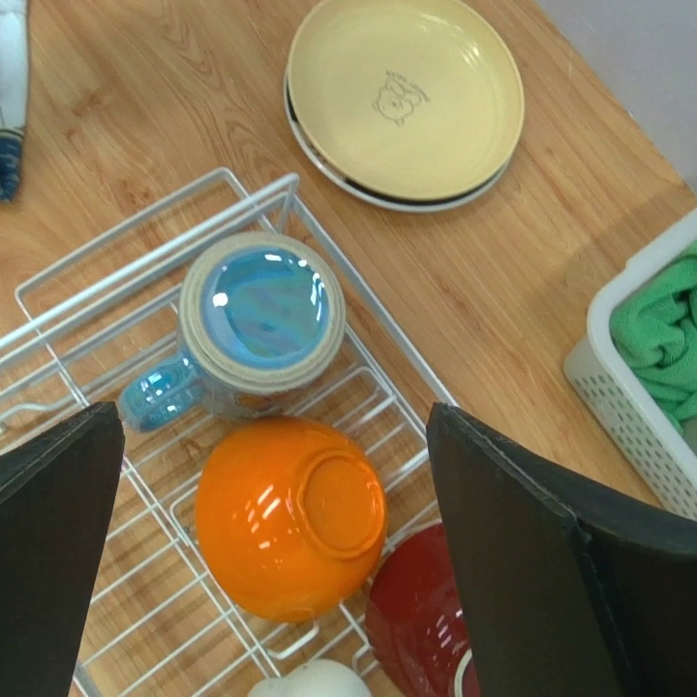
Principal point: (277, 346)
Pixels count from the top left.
I'm trying to figure out where the light-blue mug is compared to the tips of the gripper fingers. Can you give me x, y, z in cm? The axes follow the camera: x right, y down, z forward.
(-0.7, -3.8, 16.0)

